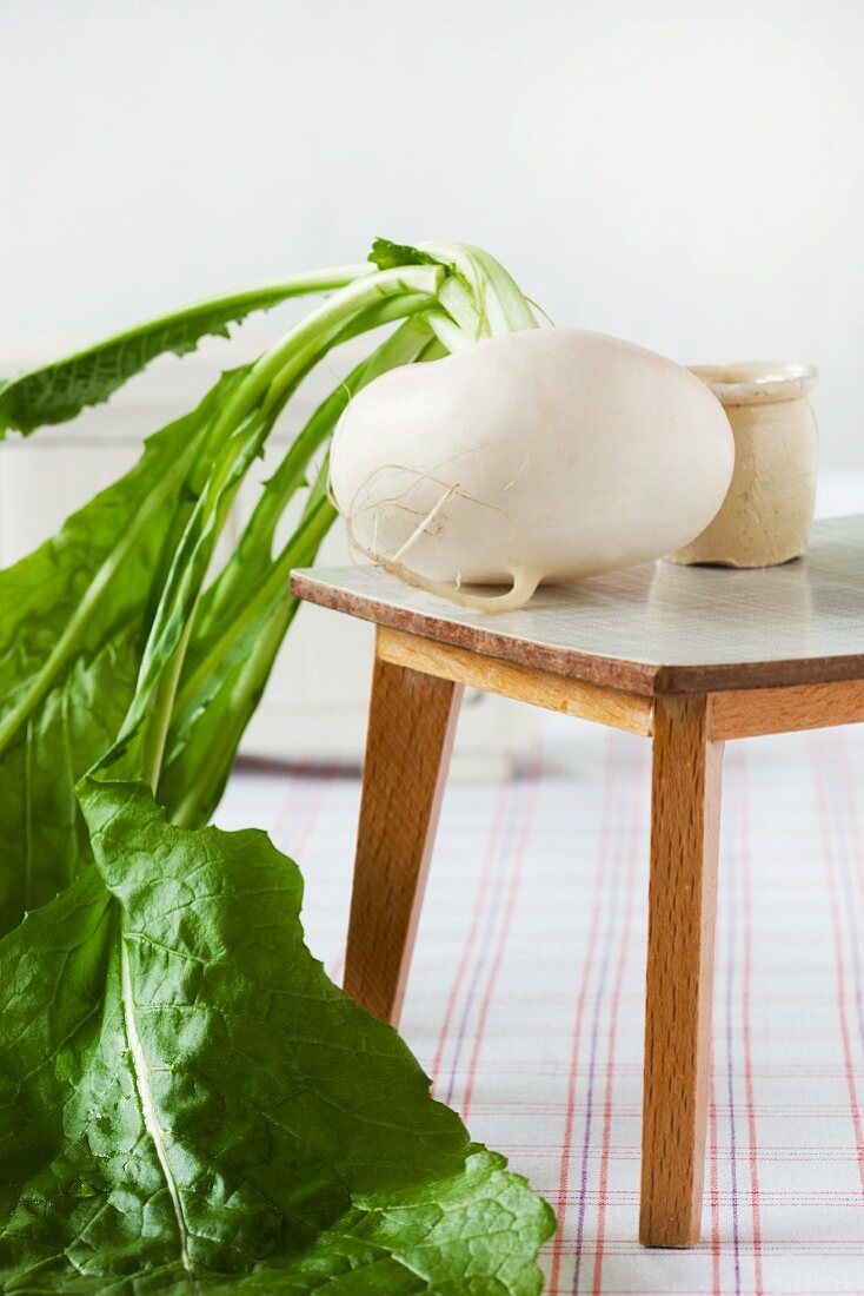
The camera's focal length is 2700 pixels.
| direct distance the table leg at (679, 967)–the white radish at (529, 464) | 141 mm |
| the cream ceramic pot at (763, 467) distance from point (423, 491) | 115 mm |
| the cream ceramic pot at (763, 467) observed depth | 798 mm |
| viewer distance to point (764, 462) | 798 mm |
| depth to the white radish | 730 mm |
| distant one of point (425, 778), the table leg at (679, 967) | point (425, 778) |
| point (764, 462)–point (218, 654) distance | 188 mm |
